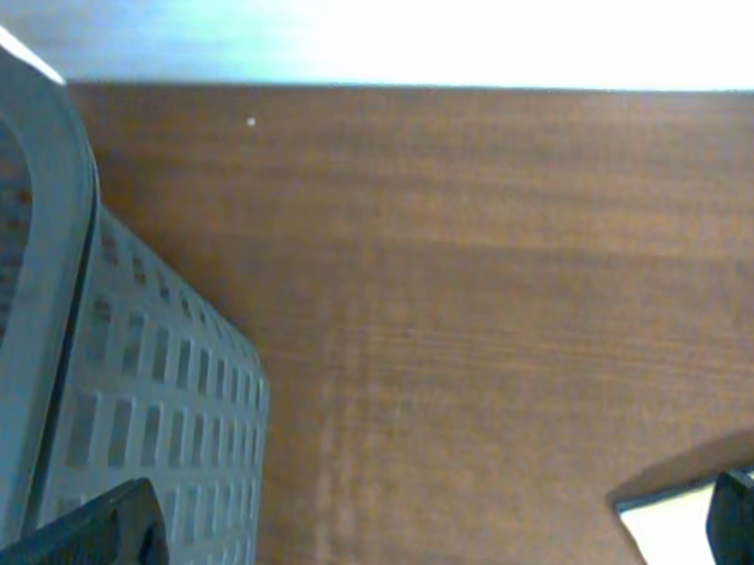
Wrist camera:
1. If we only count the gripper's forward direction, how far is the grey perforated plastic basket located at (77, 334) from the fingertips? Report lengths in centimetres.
Roughly 8.4cm.
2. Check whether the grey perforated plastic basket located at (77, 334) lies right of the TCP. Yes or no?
no
